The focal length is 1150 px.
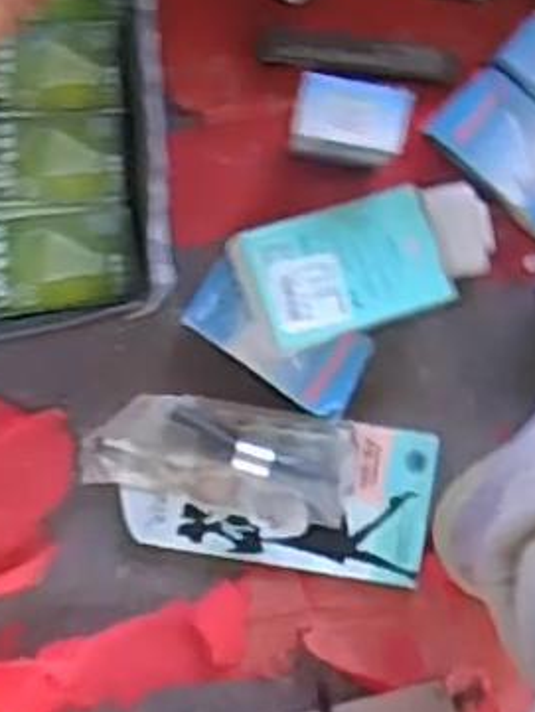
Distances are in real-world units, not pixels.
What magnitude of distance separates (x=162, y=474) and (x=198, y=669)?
123mm

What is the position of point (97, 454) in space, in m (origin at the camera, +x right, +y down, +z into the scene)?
(-0.100, 0.057, 0.684)

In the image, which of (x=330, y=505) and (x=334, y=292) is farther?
(x=330, y=505)

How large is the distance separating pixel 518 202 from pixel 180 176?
8.07 inches

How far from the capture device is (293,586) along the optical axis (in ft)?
2.339

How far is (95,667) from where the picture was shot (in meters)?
0.706

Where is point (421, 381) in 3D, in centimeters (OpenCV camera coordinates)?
(9.4, 1.5, 70.7)

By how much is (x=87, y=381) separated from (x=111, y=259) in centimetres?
12.4

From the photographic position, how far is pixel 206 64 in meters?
0.687

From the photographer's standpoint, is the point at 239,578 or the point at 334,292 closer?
the point at 334,292

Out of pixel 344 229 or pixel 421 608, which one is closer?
pixel 344 229

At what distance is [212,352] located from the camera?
691 millimetres

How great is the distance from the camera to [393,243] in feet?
2.117

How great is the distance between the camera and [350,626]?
71.5 centimetres

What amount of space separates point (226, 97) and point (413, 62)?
11.7cm

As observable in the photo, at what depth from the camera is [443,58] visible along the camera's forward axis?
68.3 cm

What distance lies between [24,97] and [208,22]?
0.408 feet

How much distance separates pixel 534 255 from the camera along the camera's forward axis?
2.296ft

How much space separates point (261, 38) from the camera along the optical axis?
68.2 cm

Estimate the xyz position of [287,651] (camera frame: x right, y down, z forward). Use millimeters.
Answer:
(11, 177, 716)

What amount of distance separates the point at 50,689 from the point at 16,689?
20 mm
